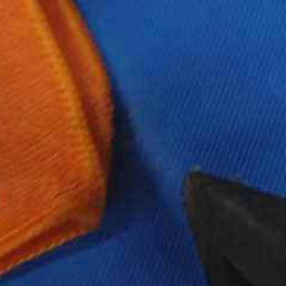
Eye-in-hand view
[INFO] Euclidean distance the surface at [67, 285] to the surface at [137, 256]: 0.020 metres
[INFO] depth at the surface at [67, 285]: 0.201 metres
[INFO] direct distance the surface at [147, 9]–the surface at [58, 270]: 0.079 metres
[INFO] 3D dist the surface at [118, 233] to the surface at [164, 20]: 0.063 metres
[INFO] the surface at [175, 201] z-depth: 0.208 metres
